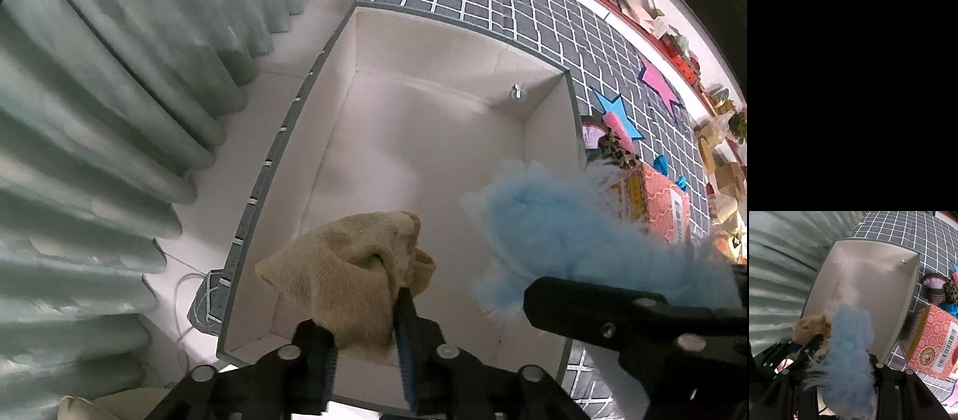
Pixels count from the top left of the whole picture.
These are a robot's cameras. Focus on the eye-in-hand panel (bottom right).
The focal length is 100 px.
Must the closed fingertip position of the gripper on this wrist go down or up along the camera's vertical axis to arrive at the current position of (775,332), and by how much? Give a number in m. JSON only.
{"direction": "down", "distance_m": 0.090}

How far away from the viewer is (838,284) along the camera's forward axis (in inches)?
9.61

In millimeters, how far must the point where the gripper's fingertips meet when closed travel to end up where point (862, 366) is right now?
60

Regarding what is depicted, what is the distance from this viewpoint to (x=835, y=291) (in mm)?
245

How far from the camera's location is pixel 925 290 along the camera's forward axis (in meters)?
0.194

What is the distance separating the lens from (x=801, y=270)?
636mm

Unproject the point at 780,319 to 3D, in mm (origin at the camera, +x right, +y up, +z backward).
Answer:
(-582, -27, -638)

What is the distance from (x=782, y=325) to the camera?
66.8 cm

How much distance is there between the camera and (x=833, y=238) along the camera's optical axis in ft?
2.411

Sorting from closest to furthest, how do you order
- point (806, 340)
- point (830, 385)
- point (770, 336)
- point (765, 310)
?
point (830, 385), point (806, 340), point (765, 310), point (770, 336)

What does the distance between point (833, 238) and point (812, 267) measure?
0.378 m

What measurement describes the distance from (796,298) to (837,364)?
81.5cm

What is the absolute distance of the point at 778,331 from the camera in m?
0.647

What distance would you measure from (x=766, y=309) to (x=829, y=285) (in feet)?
1.998

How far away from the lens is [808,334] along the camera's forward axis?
0.129 meters

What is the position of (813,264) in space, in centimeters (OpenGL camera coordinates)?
(-32.9, 43.7, -71.0)

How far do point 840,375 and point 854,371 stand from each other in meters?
0.010

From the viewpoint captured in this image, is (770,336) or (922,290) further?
(770,336)

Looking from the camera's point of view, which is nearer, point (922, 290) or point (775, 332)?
point (922, 290)

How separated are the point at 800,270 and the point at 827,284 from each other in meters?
0.617

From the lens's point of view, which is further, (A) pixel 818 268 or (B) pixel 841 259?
(A) pixel 818 268

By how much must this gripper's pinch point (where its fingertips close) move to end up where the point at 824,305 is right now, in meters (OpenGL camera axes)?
(-0.061, 0.067, -0.098)

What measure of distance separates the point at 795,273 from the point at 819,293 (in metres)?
0.615

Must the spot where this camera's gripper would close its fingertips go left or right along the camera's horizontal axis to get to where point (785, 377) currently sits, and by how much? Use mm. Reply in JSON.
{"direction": "left", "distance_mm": 45}

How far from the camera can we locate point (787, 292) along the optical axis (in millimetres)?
613

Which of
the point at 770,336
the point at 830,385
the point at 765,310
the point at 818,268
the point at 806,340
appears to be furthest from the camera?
the point at 818,268

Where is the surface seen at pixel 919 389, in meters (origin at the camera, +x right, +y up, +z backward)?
(0.051, -0.055, -0.046)
